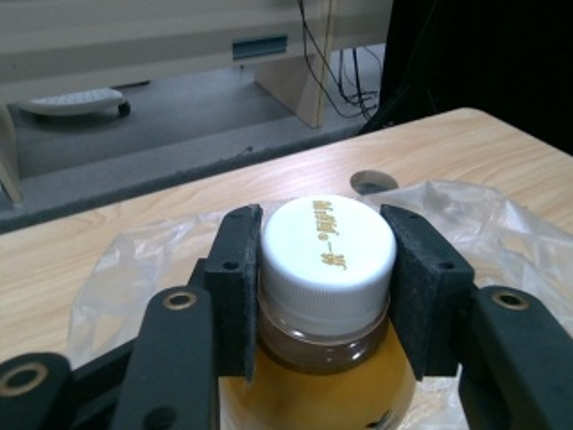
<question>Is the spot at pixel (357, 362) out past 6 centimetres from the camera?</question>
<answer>Yes.</answer>
